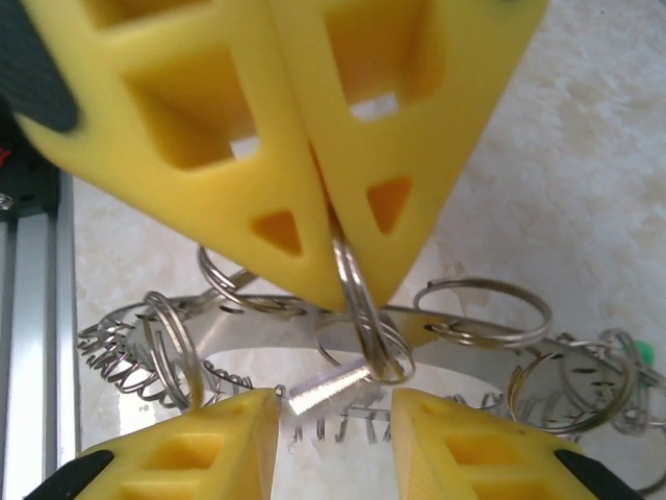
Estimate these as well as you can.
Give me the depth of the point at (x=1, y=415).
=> Approximately 25.4cm.
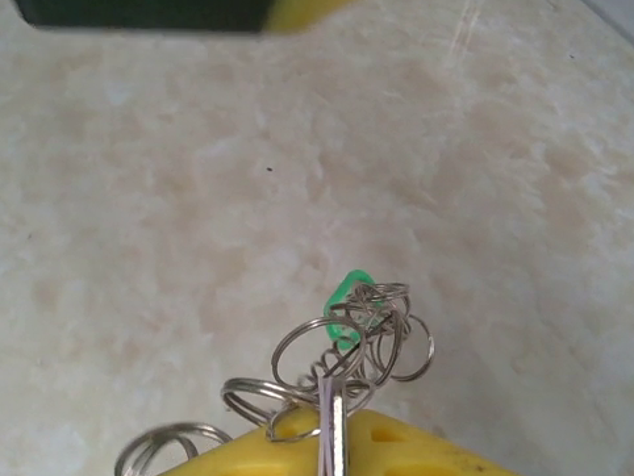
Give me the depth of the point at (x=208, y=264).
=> Approximately 33.7cm.
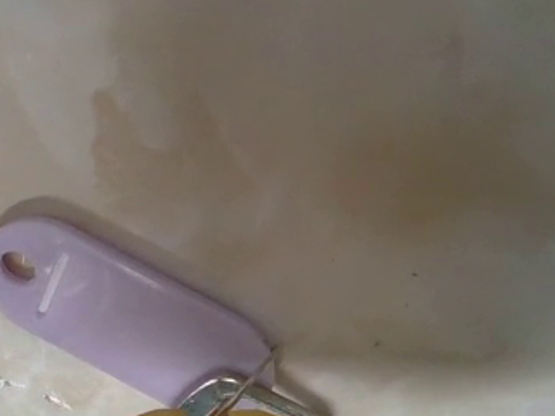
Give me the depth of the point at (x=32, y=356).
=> Approximately 11.2cm.
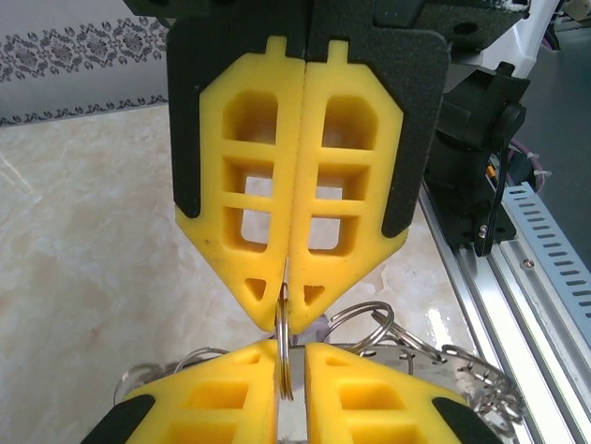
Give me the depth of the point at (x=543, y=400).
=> Approximately 29.3cm.
